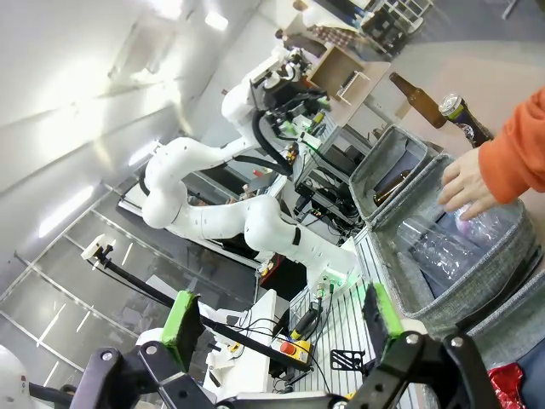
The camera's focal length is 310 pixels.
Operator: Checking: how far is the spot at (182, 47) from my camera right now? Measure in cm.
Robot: 347.4 cm
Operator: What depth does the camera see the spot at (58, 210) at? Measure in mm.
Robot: 2929 mm
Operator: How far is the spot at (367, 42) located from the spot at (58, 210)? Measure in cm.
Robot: 479.3 cm
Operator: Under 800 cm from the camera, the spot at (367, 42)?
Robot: yes
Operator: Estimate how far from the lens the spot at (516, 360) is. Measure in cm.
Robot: 26.8 cm
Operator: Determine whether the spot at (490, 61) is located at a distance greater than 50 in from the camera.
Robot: no
